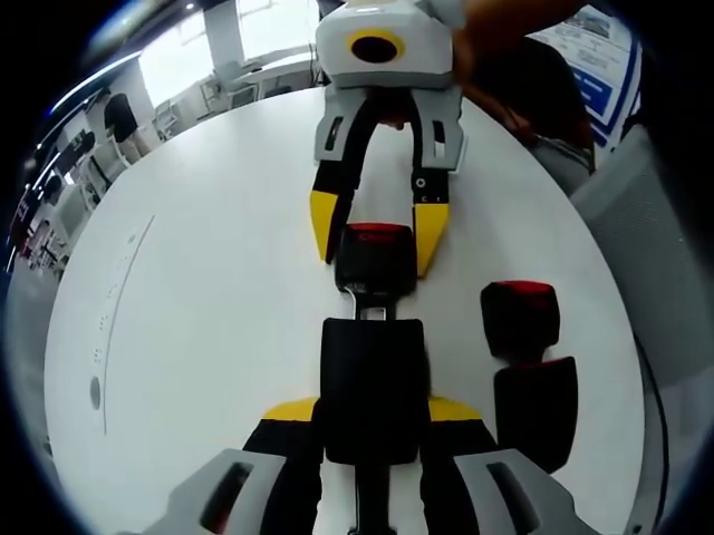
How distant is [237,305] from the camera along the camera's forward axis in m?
0.153

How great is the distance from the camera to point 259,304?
153mm

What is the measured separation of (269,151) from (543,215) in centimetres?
34.0

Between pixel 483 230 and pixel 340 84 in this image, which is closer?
pixel 340 84

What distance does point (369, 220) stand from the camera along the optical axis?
186mm

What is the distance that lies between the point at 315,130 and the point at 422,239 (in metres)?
0.260

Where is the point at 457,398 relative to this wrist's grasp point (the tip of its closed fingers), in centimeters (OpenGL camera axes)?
(5.0, -1.0, -0.5)

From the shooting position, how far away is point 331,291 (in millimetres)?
156

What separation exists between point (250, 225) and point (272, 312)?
9.2 cm

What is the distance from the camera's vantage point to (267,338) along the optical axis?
14.1 centimetres

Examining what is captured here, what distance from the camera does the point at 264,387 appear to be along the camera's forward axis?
0.413 feet

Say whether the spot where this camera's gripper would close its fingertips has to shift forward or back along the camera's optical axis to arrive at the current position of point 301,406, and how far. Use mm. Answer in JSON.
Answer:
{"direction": "back", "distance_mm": 23}

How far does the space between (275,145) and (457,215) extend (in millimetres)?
256

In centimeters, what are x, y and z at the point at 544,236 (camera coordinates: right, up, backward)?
(17.2, 4.5, -17.7)

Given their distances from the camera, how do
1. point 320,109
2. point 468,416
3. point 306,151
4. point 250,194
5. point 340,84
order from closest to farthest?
point 468,416
point 340,84
point 250,194
point 306,151
point 320,109

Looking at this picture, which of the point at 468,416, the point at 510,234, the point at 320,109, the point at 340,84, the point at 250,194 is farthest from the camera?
the point at 320,109

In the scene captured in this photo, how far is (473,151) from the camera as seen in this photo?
0.807 ft

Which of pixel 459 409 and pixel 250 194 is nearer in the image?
pixel 459 409

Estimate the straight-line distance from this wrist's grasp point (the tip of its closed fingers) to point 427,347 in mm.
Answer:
44

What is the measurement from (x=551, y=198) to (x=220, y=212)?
0.376 m

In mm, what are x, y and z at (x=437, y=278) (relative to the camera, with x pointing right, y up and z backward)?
(49, 3, -159)

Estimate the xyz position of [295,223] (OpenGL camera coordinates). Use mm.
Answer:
(-60, 50, -187)

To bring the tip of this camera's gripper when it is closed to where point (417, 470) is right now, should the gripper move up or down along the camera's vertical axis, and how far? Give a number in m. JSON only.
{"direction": "down", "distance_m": 0.048}

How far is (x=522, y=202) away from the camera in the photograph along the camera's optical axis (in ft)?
0.653

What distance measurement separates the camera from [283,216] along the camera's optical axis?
192mm

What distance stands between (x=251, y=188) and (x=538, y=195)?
323mm

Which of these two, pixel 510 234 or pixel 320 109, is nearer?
pixel 510 234
